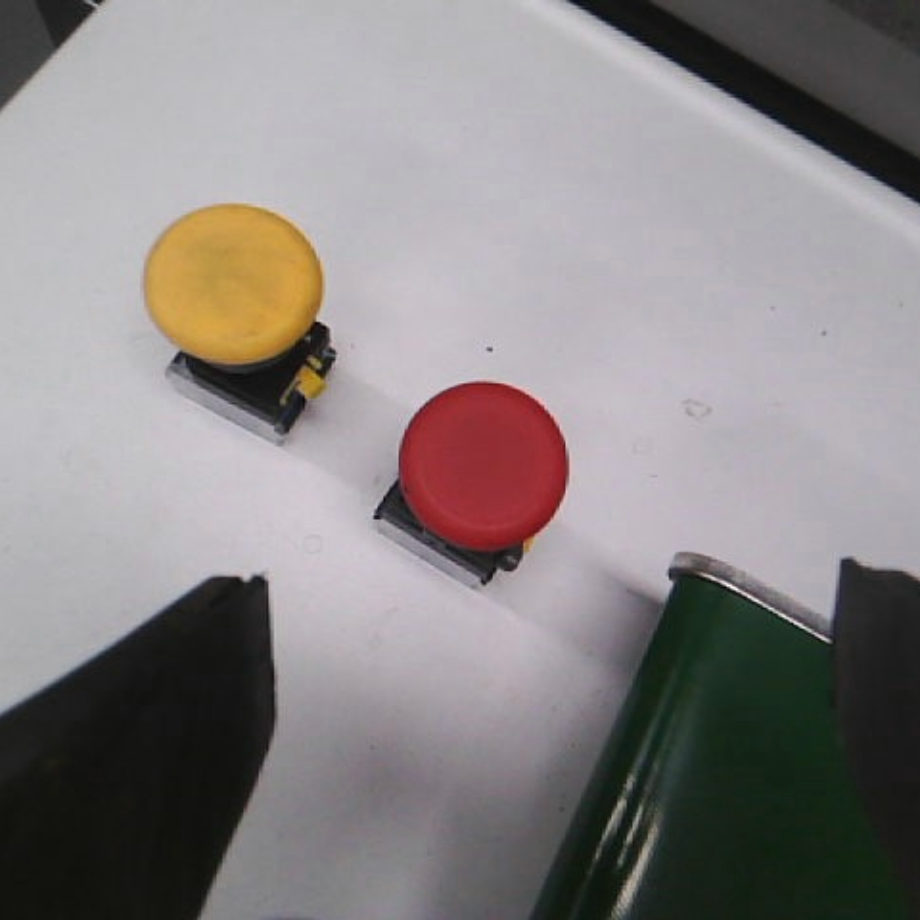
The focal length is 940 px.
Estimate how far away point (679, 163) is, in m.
0.333
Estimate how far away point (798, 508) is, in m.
0.303
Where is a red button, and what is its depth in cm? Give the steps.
Location: (483, 451)
Edge pixels: (399, 466), (566, 466)
Apparent size = 566 - 399 = 167 px
Real size: about 3.8 cm
Distance from the camera = focal length * real size / apparent size = 940 * 3.8 / 167 = 21.4 cm
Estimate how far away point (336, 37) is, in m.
0.320
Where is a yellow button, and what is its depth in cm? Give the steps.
Location: (232, 269)
Edge pixels: (232, 204), (232, 365)
Apparent size = 365 - 204 = 161 px
Real size: about 3.8 cm
Distance from the camera = focal length * real size / apparent size = 940 * 3.8 / 161 = 22.2 cm
